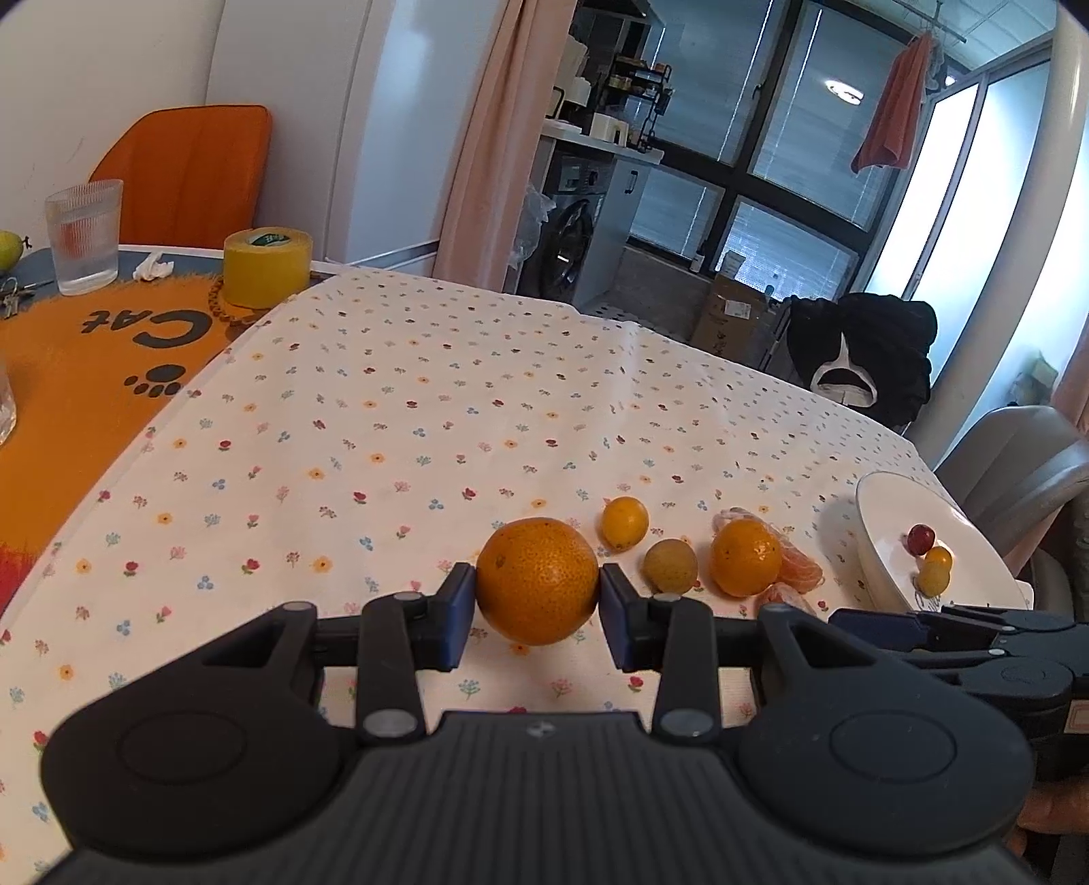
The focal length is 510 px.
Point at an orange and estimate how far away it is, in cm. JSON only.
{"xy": [535, 570], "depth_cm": 13.9}
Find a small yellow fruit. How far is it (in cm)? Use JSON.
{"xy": [625, 521], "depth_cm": 24.6}
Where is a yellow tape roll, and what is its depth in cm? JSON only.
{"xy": [266, 262], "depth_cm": 33.8}
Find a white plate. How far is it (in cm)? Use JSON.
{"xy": [894, 502], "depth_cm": 32.9}
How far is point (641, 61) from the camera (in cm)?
208.0
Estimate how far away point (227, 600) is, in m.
0.166
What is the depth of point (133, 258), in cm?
37.2
